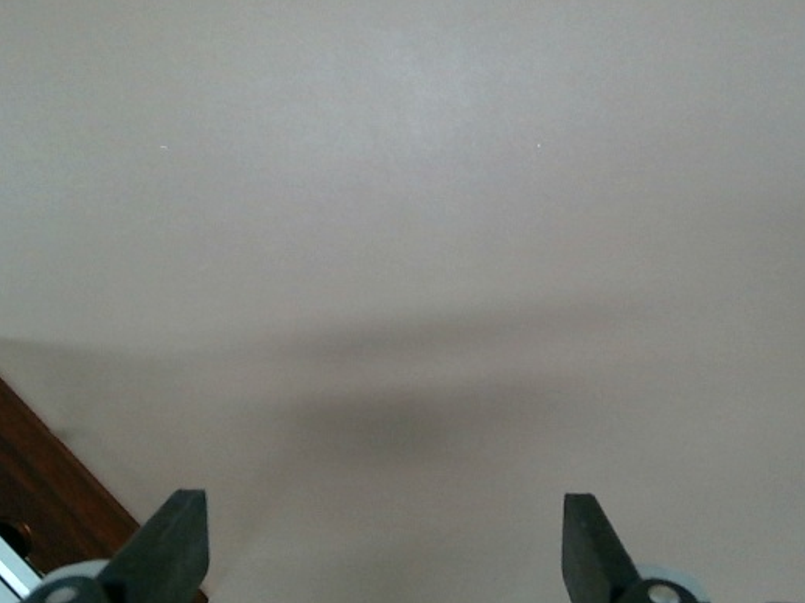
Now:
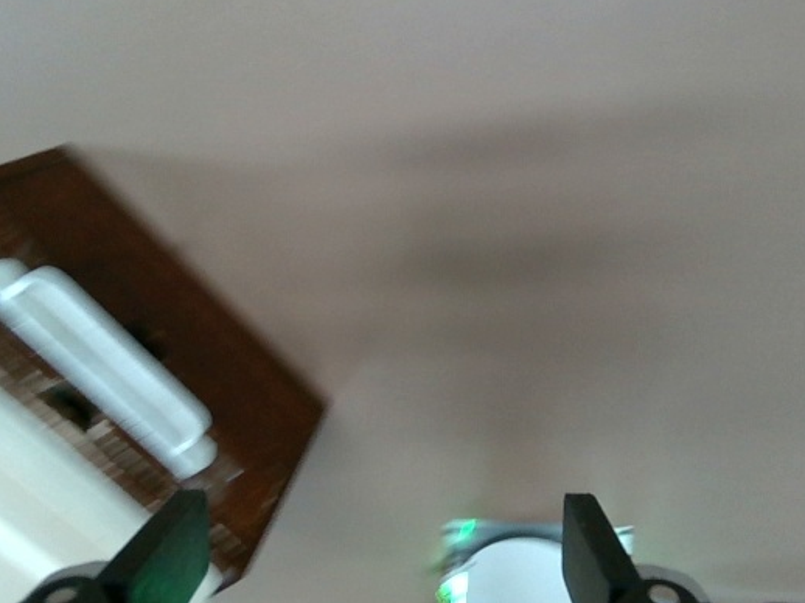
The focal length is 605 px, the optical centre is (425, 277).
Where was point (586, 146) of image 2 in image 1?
[448, 337]
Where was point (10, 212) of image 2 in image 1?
out of view
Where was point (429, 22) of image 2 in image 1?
[314, 236]
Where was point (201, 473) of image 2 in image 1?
out of view
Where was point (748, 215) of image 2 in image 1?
[584, 392]
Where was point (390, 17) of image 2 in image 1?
[281, 232]
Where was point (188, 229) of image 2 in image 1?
[73, 417]
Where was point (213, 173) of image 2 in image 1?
[107, 362]
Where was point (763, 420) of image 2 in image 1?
hidden
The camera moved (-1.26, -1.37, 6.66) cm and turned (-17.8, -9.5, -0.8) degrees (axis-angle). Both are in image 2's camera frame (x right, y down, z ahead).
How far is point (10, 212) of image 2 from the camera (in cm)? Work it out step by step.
In image 1: out of view, so can't triangulate
Estimated depth ≈ 44.9 cm
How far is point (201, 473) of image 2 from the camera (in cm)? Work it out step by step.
In image 1: out of view, so can't triangulate
Estimated depth ≈ 45.4 cm
